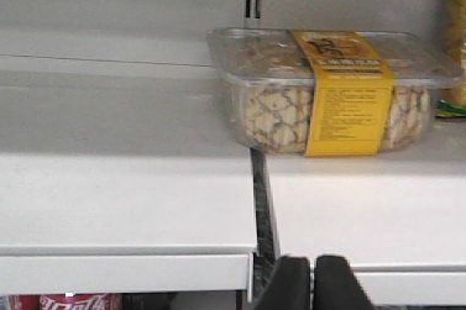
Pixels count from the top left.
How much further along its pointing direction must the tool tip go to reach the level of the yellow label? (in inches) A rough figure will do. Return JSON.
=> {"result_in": 17}
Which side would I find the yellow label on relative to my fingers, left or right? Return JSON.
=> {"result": "right"}
